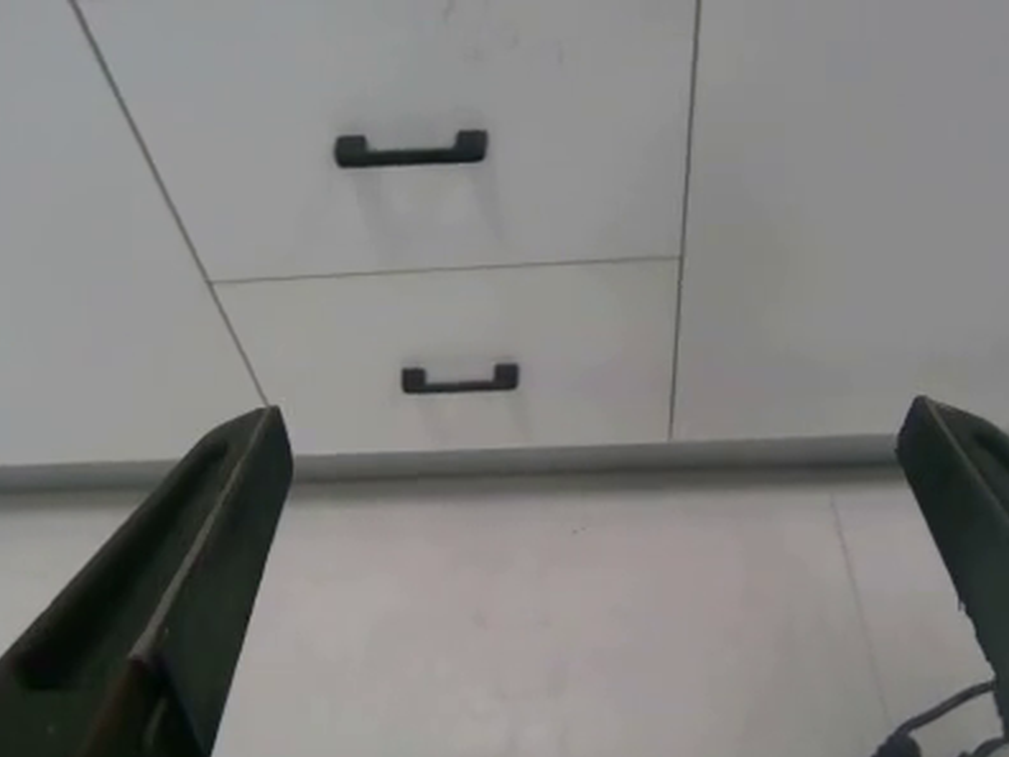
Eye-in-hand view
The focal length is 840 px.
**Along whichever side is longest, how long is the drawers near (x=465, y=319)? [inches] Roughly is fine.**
about 15 in

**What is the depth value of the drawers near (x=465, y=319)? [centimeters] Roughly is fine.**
about 71 cm

